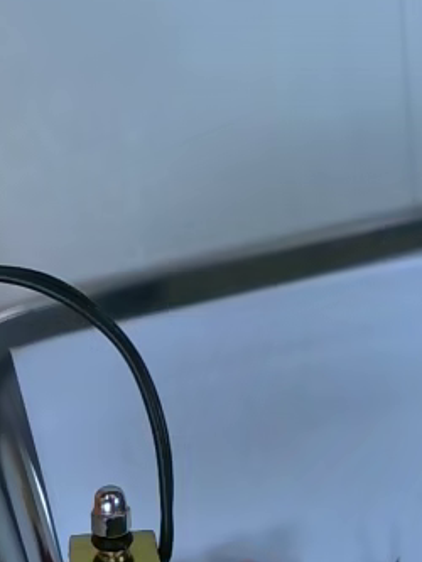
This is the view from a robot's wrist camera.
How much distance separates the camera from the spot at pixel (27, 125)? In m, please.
0.203 meters
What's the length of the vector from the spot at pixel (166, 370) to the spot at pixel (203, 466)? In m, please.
0.041 meters
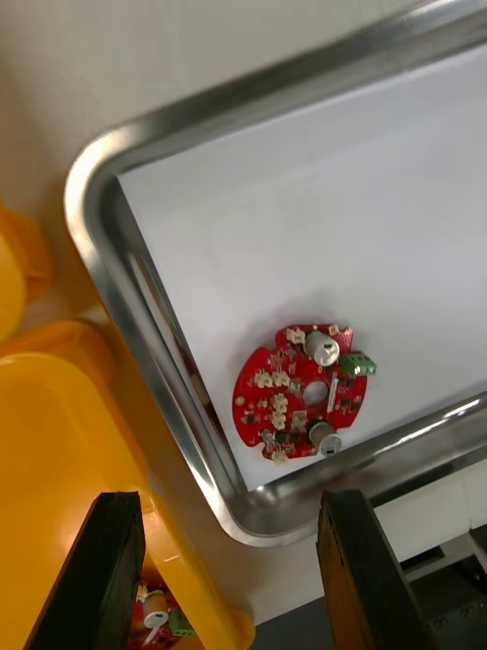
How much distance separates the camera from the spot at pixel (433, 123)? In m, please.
0.222 meters
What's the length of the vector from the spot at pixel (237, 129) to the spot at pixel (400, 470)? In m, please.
0.230 meters
